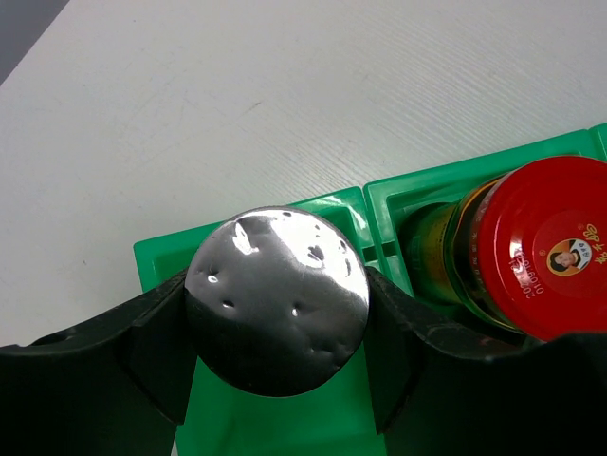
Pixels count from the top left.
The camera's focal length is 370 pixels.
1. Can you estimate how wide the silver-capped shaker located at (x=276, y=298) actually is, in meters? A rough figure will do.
~0.06 meters
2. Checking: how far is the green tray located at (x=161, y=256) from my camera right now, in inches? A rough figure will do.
~7 inches
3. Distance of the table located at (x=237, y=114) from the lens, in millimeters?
~274 millimeters
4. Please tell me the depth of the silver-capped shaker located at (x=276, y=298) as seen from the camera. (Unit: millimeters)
~111 millimeters
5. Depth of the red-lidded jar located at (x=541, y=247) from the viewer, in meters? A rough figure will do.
~0.12 meters
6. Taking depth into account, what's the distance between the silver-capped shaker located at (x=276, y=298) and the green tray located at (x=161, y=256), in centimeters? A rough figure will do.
~10 centimeters
